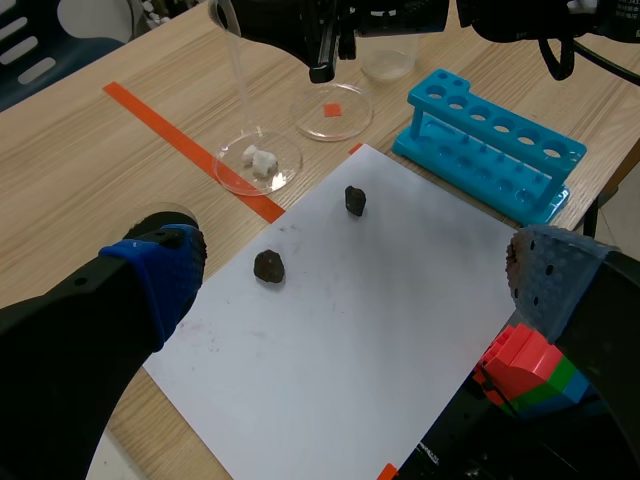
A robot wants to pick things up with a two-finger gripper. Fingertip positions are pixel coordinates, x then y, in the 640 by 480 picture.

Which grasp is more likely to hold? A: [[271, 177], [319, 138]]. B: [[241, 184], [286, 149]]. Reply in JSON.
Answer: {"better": "B", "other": "slips"}

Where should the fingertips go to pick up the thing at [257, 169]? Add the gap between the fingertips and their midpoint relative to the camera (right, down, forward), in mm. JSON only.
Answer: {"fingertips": [[240, 150], [280, 176]], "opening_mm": 60, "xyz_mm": [-66, -87, 409]}

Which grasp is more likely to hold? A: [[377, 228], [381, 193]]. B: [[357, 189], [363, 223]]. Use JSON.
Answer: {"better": "B", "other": "misses"}

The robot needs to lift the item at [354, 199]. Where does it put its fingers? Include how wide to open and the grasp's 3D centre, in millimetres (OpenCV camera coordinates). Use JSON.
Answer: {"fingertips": [[334, 206], [377, 206]], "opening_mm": 40, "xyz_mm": [30, -38, 370]}

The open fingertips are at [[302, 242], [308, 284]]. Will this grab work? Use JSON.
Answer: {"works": false, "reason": "misses"}

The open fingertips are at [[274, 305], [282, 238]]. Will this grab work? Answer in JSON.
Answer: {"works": true}

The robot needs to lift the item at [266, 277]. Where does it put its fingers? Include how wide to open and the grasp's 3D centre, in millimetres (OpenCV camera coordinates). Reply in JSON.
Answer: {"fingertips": [[244, 279], [295, 261]], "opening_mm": 46, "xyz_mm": [-46, 20, 340]}

